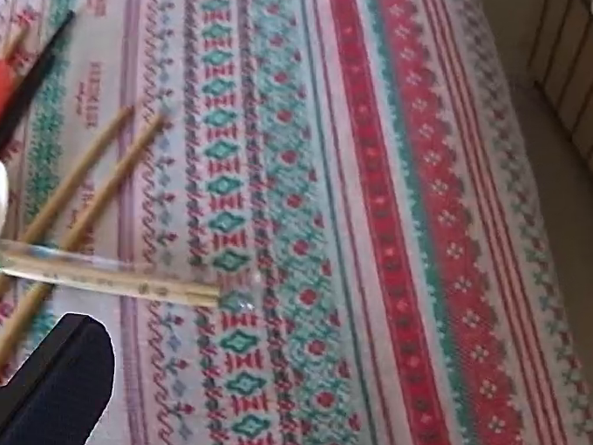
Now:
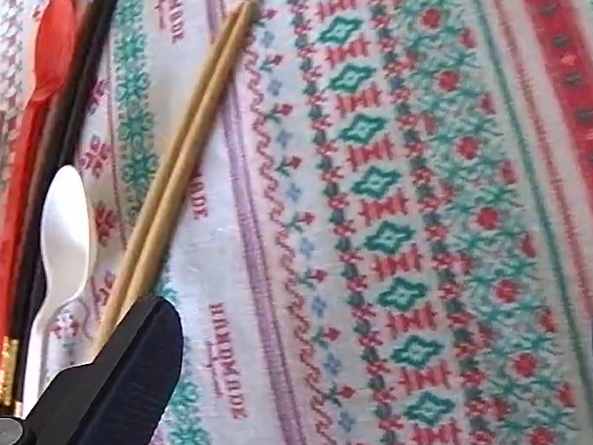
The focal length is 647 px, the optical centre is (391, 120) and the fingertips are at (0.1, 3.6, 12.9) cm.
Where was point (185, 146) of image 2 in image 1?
[86, 211]
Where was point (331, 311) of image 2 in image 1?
[183, 347]
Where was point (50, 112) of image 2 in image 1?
out of view
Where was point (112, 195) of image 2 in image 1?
[13, 232]
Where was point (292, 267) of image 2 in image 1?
[156, 311]
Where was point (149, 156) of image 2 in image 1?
[49, 209]
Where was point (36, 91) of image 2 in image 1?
out of view
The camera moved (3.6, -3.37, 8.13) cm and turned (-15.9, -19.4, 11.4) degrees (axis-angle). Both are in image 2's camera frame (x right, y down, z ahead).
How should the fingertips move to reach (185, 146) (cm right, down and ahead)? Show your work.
Same point in image 1: (86, 211)
Lens distortion: too large to triangulate
Estimated depth ≈ 23.0 cm
Right of the camera ≈ -7.6 cm
Down from the camera ≈ 1.0 cm
Offset = (right, down, depth) - fingertips = (-7.6, 1.0, 23.0) - (0.1, 3.6, 12.9) = (-7.7, -2.6, 10.1) cm
Between the fingers? no
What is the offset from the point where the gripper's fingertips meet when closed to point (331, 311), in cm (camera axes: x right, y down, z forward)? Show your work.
Same point in image 1: (183, 347)
Lens distortion: too large to triangulate
Estimated depth ≈ 20.1 cm
Right of the camera ≈ -1.9 cm
Down from the camera ≈ 6.1 cm
Offset = (right, down, depth) - fingertips = (-1.9, 6.1, 20.1) - (0.1, 3.6, 12.9) = (-2.0, 2.5, 7.2) cm
Between the fingers? no
